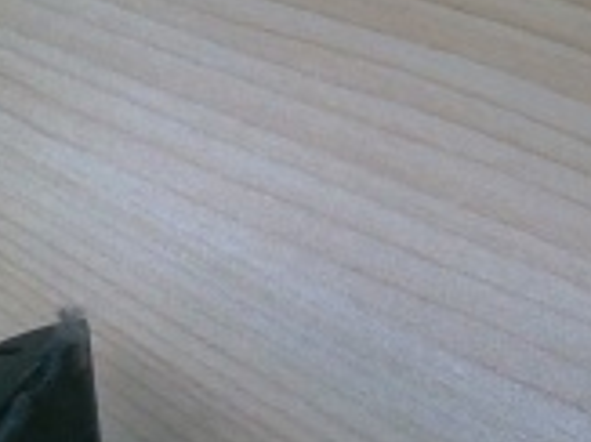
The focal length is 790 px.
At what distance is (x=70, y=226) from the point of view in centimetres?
12.6

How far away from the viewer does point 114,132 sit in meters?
0.14

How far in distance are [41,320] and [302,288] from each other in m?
0.04

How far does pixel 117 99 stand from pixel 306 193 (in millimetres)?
38

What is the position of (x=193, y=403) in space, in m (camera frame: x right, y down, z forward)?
(-0.014, 0.026, 0.108)

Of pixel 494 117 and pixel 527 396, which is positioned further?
pixel 494 117

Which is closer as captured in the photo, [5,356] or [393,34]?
[5,356]

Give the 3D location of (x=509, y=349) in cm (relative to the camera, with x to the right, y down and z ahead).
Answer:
(3.1, 1.9, 11.1)

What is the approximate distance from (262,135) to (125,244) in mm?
30

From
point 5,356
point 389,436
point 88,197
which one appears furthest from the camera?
point 88,197

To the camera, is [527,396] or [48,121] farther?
[48,121]

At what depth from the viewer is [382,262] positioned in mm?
120

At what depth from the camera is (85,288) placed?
119 millimetres

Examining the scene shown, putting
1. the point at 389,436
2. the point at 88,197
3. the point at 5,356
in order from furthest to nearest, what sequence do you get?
the point at 88,197 → the point at 389,436 → the point at 5,356

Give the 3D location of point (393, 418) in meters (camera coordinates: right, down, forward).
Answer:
(0.014, 0.027, 0.106)

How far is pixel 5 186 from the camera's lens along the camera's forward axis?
13.1cm

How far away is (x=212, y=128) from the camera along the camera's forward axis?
136mm

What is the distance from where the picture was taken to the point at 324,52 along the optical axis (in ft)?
0.48

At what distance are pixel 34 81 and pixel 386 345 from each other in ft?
0.26

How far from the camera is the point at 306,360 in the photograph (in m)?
0.11

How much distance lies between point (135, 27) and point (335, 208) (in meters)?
0.06

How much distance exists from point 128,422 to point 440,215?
57mm

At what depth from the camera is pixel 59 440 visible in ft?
0.26
